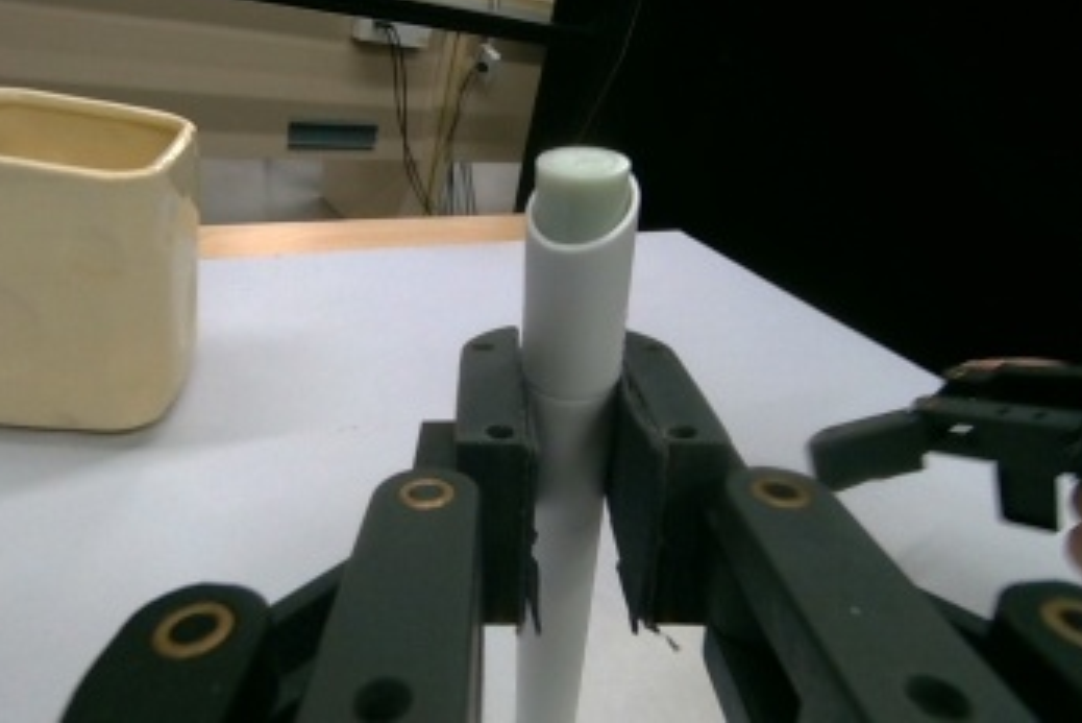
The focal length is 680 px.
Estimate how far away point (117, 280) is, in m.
0.231
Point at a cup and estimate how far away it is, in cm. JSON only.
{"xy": [35, 183], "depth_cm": 20.6}
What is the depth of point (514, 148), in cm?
185.5
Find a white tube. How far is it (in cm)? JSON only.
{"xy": [567, 427], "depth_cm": 9.2}
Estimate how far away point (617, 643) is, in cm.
23.8
